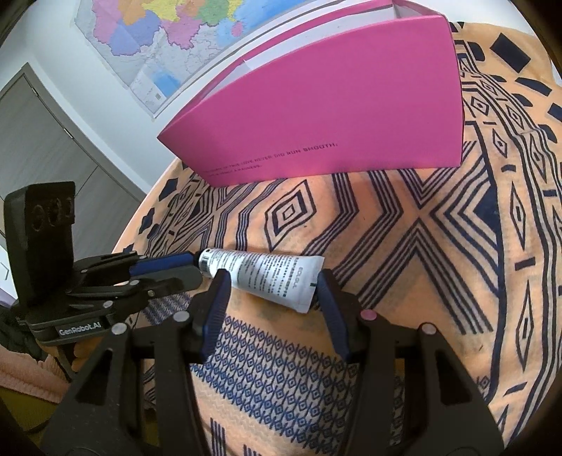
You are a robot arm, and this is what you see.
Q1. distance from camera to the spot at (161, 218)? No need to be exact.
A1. About 335 mm

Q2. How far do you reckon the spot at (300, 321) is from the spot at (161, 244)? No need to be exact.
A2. About 239 mm

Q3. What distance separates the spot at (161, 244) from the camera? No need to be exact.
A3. About 278 mm

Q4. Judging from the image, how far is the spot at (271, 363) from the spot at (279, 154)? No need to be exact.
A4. About 159 mm

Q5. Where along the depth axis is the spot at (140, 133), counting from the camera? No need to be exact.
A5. About 773 mm

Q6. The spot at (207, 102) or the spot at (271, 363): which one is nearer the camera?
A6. The spot at (271, 363)

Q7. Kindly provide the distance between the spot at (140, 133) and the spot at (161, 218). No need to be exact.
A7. About 704 mm

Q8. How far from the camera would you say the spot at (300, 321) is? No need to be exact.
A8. About 116 mm

